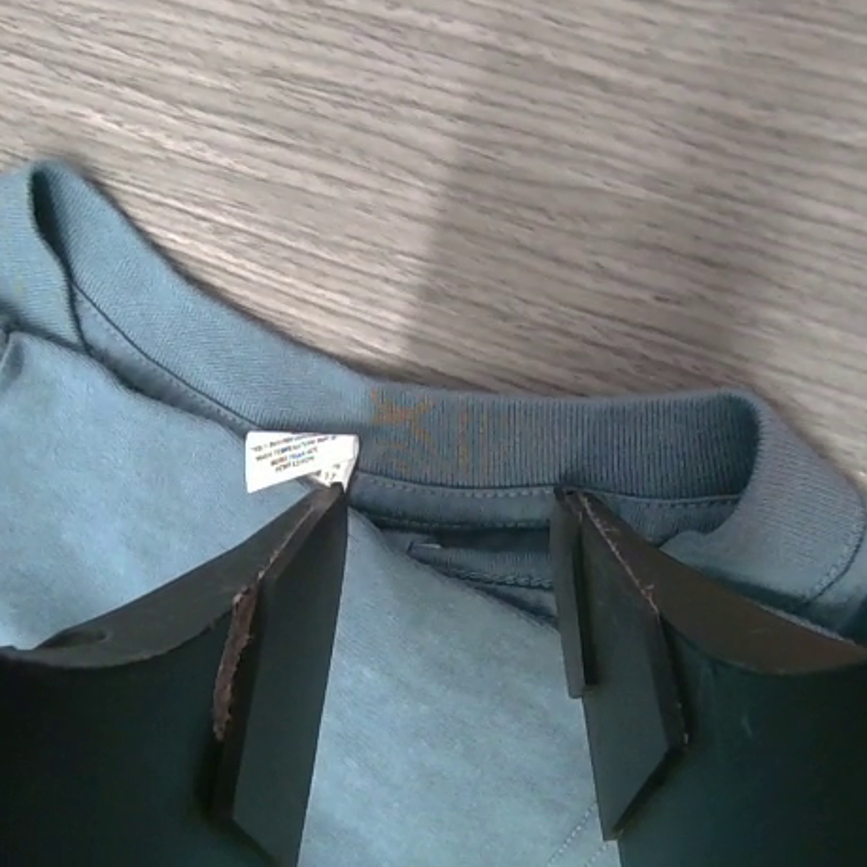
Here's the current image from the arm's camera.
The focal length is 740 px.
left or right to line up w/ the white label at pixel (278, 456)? Left
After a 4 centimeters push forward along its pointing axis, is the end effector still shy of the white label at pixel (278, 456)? No
